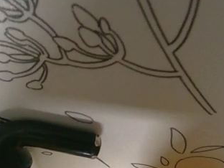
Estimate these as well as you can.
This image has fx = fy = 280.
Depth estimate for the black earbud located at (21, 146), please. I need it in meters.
0.069 m

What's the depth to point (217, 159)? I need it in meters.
0.072 m

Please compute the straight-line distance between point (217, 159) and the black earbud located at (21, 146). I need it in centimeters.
5.0 cm

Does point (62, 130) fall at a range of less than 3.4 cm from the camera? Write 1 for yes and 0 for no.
0

